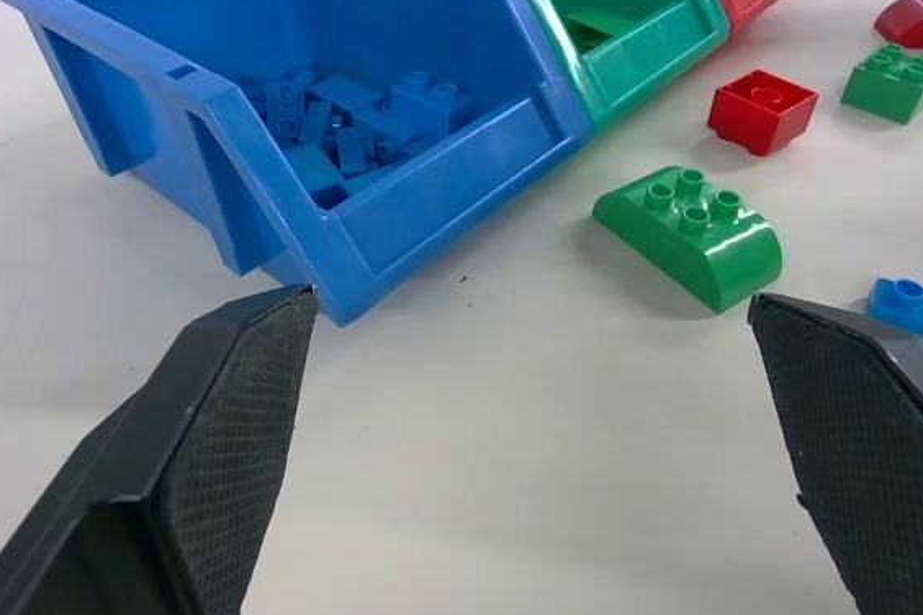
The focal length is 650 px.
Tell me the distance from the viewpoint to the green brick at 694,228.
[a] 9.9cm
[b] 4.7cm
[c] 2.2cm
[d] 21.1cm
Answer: d
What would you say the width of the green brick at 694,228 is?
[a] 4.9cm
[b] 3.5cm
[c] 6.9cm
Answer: b
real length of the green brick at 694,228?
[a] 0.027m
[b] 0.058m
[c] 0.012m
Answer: b
